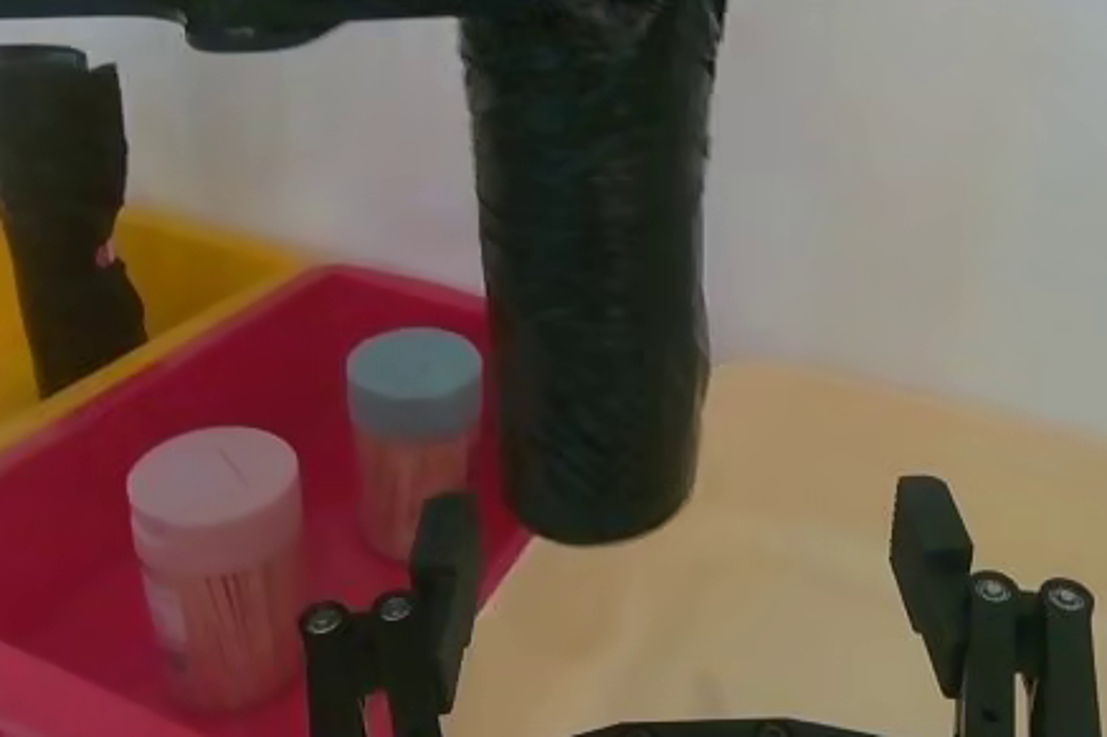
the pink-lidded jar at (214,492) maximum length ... 9.1 centimeters
